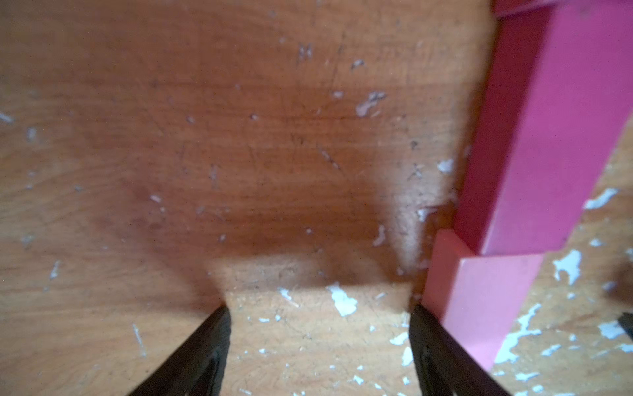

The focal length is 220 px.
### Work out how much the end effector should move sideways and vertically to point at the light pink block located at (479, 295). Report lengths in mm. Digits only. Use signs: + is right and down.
[55, -23]

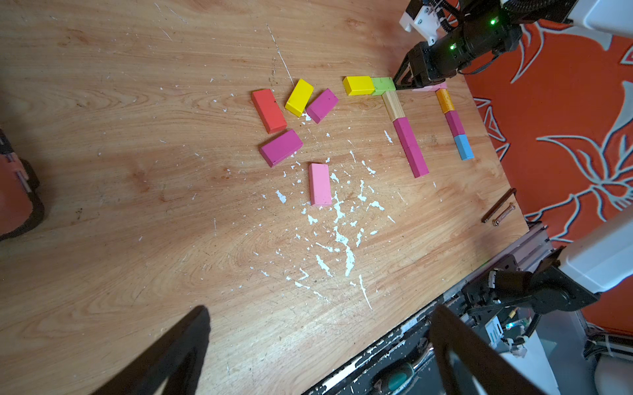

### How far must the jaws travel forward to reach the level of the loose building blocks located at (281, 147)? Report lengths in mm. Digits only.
252

